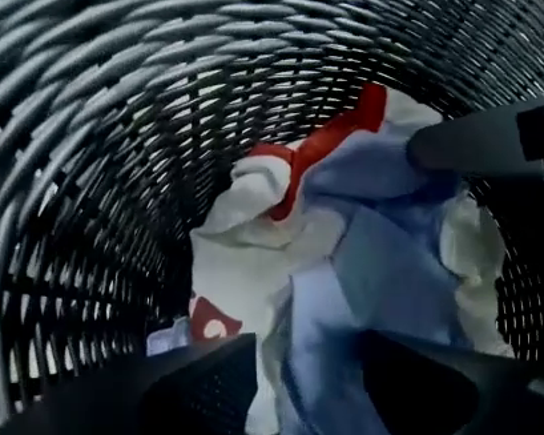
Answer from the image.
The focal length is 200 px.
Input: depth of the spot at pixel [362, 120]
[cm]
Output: about 13.6 centimetres
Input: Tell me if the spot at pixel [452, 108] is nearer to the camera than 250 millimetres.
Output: yes
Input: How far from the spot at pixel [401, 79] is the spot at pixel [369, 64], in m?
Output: about 0.030 metres
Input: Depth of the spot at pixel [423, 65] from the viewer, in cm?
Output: about 11.1 centimetres
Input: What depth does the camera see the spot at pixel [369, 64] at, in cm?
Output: about 12.3 centimetres
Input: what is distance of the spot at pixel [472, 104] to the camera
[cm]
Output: about 10.9 centimetres
